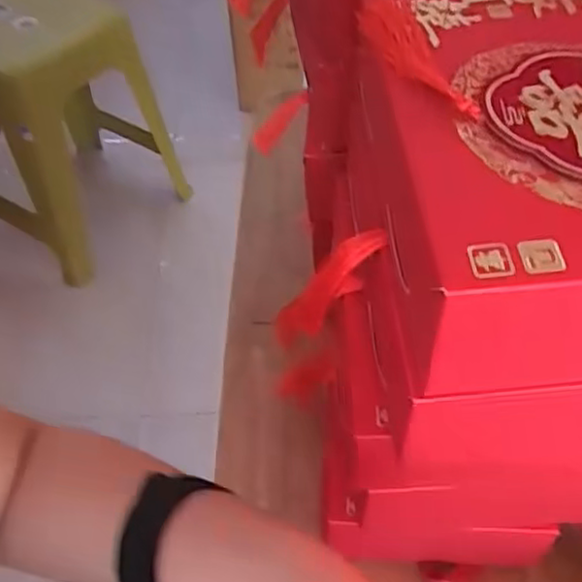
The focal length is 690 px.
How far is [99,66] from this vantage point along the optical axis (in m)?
1.43

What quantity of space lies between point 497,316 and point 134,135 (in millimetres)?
1610

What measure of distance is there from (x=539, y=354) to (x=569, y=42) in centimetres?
13.5

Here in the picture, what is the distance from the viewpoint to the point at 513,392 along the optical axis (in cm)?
24.3

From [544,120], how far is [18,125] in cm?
129.0

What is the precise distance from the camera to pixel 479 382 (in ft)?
0.77

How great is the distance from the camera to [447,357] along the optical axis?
0.22 meters

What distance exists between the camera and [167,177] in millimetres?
1731

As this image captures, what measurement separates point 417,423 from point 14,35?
138.0 centimetres

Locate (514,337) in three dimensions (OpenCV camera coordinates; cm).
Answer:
(7.1, 1.5, 21.5)

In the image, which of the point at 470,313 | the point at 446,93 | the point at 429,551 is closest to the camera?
the point at 470,313

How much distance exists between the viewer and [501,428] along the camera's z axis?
0.27 metres

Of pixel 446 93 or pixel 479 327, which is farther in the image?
pixel 446 93

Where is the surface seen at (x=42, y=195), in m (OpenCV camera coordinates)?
(-0.507, -0.193, 1.470)

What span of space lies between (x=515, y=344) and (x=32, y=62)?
56.08 inches

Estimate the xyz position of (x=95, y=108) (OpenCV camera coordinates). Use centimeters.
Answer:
(-45.9, -42.9, 170.5)

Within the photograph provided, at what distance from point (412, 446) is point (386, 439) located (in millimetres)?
19

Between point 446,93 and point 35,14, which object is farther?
point 35,14

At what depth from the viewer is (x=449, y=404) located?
0.814 feet

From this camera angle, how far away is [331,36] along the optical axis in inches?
14.68

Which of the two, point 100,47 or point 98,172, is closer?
point 100,47

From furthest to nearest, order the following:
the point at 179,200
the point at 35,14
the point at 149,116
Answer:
1. the point at 179,200
2. the point at 149,116
3. the point at 35,14

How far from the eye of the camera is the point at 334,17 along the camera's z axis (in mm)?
363
